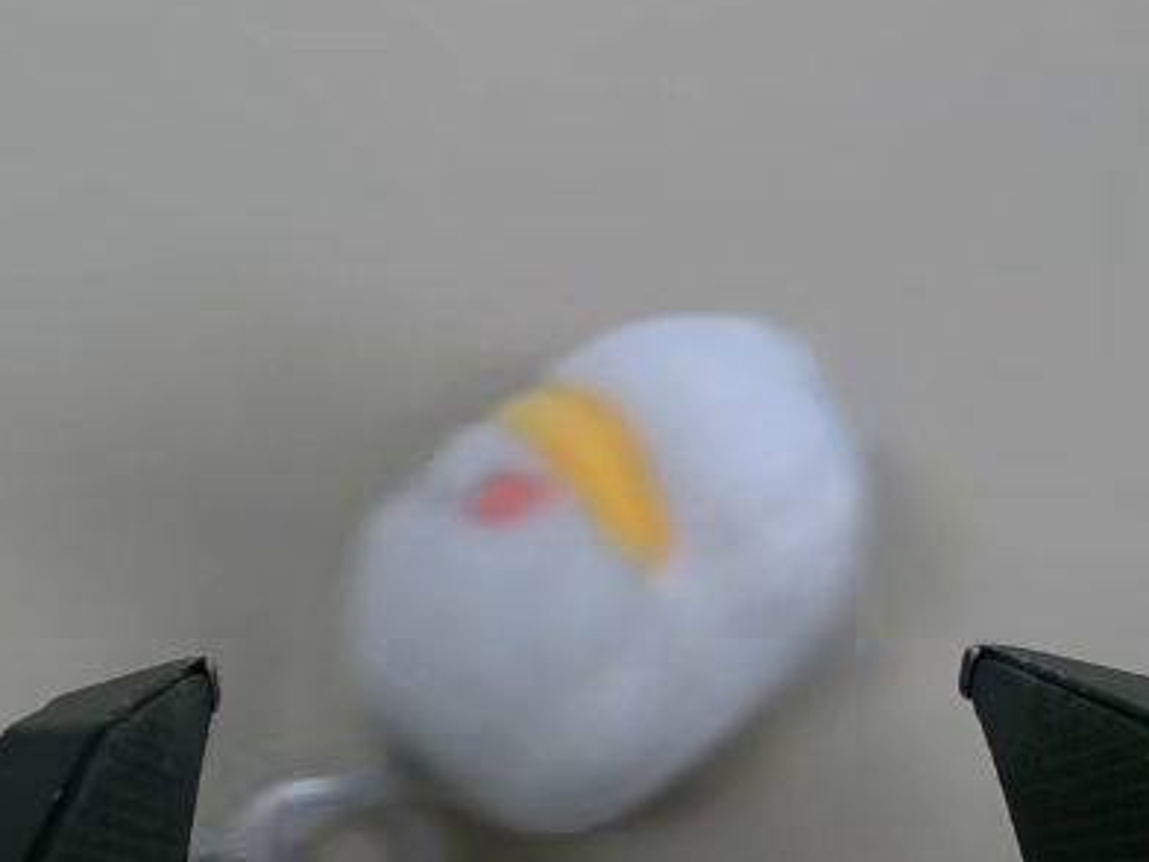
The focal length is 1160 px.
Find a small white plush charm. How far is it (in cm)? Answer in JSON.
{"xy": [599, 561], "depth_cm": 12.6}
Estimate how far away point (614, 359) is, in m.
0.142
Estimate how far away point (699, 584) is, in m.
0.127
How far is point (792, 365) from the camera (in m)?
0.138
